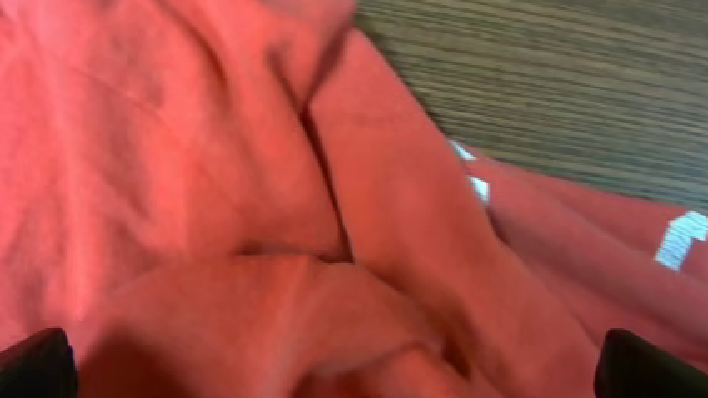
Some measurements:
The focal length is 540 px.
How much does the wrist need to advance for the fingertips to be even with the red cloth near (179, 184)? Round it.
5cm
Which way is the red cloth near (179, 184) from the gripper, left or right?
Left
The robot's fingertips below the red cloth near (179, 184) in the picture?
Yes
